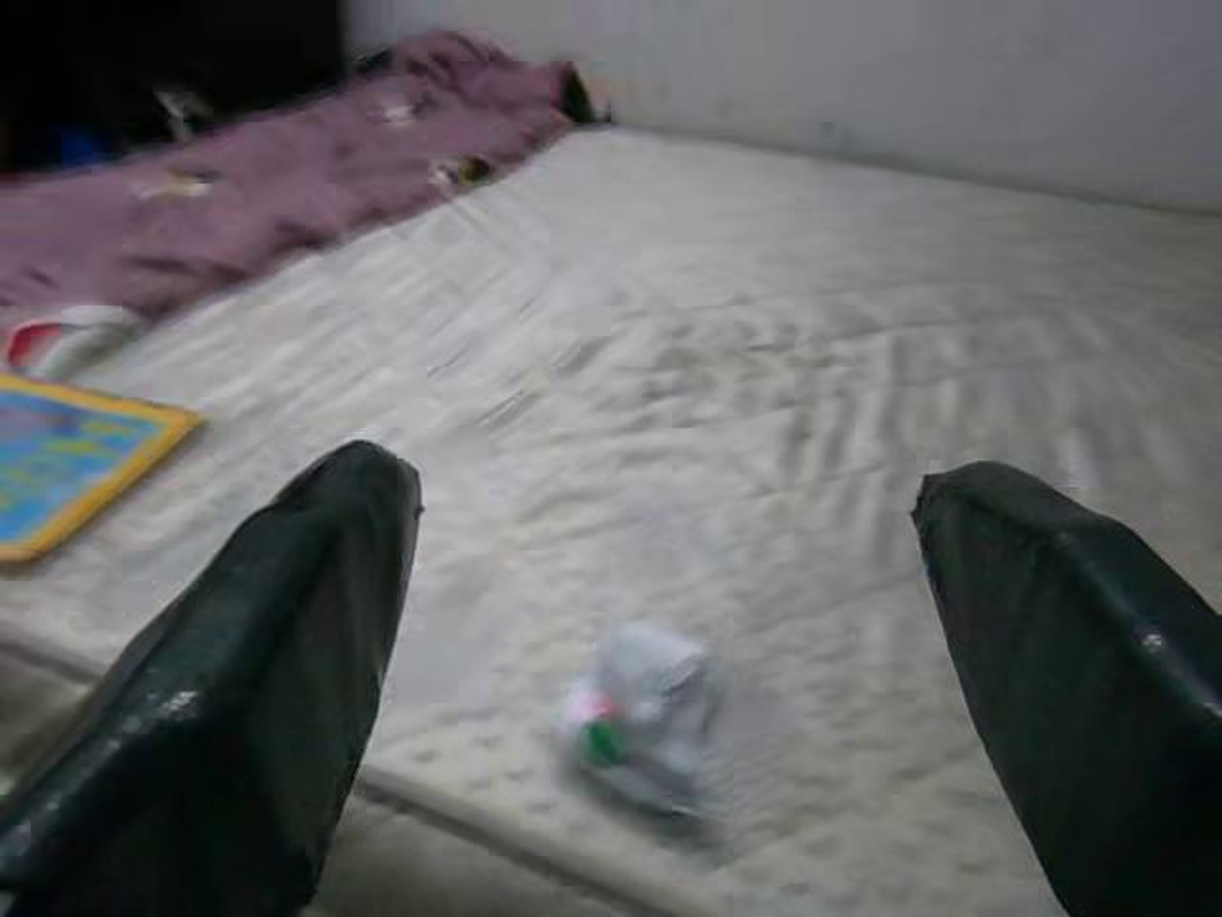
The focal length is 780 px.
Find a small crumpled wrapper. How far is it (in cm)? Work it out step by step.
Location: (638, 717)
Endpoints: (626, 797), (650, 625)
Size in pixels = √((650 - 626)² + (797 - 625)²) = 174 px
True size ≈ 8.2 cm
Distance = focal length × true size / size in pixels = 780 × 8.2 / 174 = 36.8 cm
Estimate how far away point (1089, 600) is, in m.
0.067
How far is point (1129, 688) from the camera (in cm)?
6.2
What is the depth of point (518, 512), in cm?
47.4
